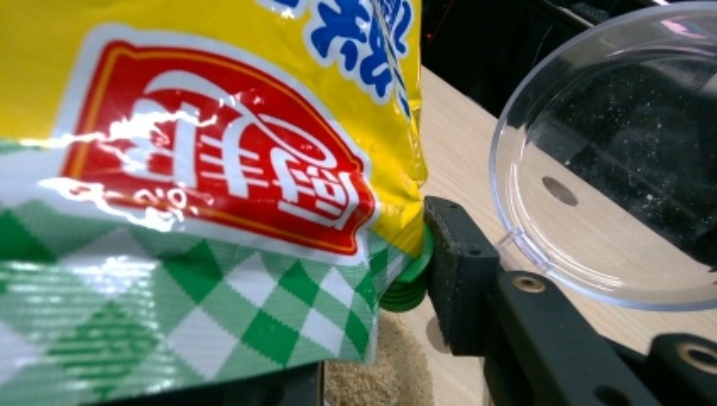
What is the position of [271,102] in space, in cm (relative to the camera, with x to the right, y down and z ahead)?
(-1.4, -1.6, 6.0)

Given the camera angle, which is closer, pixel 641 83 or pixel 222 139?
pixel 222 139

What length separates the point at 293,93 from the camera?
63 mm

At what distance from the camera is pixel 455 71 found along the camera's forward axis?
6.458ft

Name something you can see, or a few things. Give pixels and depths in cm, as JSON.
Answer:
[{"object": "bowl", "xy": [618, 170], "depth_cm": 11.7}, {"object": "foil", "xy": [212, 170], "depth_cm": 4.9}]

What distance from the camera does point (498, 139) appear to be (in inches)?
4.91

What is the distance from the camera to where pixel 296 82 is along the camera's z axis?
6.3 cm

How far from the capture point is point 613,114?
0.379 feet

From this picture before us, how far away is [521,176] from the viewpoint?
5.09 inches

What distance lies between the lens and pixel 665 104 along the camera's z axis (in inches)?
4.21

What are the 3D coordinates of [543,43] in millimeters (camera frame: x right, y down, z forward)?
(859, -739, 1688)

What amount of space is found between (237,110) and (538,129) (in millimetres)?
107

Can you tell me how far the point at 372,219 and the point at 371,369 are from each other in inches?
3.22

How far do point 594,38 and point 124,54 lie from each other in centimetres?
11.8

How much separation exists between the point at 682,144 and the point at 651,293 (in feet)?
0.145

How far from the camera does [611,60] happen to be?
11.0 cm

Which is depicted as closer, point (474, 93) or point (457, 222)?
point (457, 222)

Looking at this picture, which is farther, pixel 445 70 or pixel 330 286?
pixel 445 70
